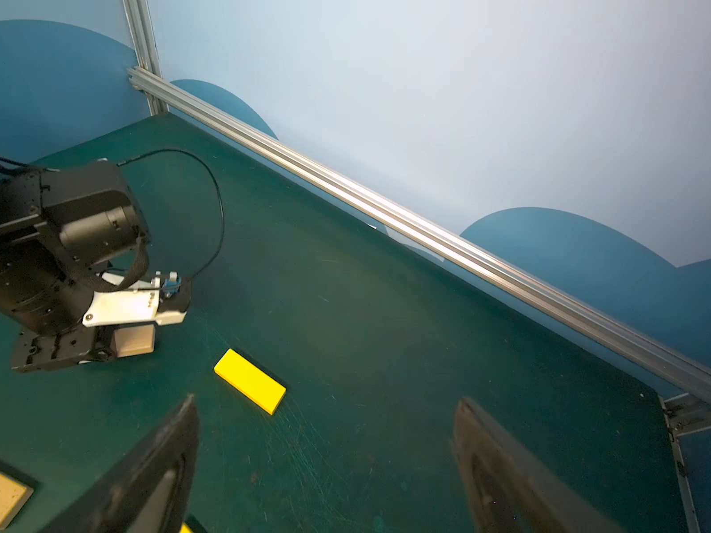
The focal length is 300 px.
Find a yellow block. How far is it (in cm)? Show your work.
Location: (234, 367)
Endpoints: (221, 358), (279, 402)
Size in pixels = √((279 - 221)² + (402 - 358)²) = 73 px
True size ≈ 9.4 cm
Depth = focal length · true size / size in pixels = 300 · 9.4 / 73 = 38.6 cm
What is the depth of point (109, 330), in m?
0.309
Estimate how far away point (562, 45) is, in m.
0.335
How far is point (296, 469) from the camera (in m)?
0.344
